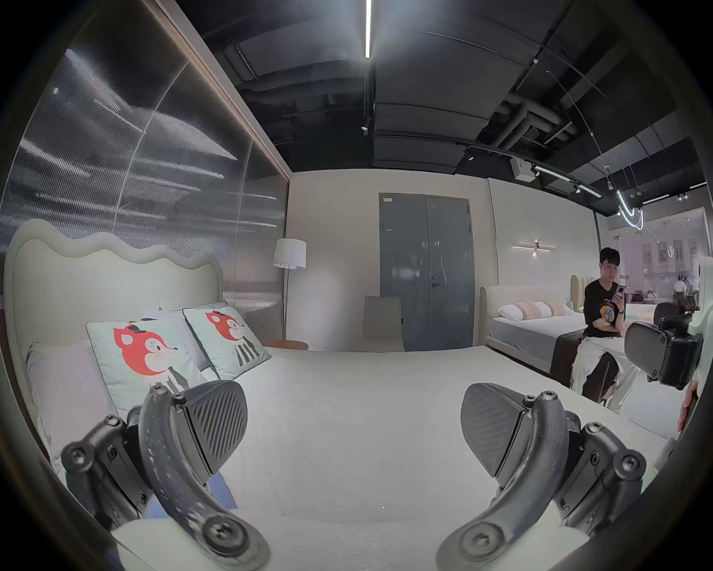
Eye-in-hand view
> What depth does the camera see pixel [465, 180] at in feet? A rough figure will do.
9
> Pixel [492, 197] — depth in feet? A rough figure will do.
9
> I'd like the distance from the camera to pixel [329, 227]. In feet, please. A rough figure will do.
10
> i need the depth for pixel [448, 174]
In feet, please. A rough figure will do.
9
> What distance separates pixel [531, 349] from the camera in feet? A rough figure will do.
5
> Verify: pixel [481, 221] has smaller depth from the camera than pixel [176, 325]. True or false?
false
> Calculate the distance from pixel [481, 221] to pixel [531, 349]. In feet, please. A rough figure will do.
7
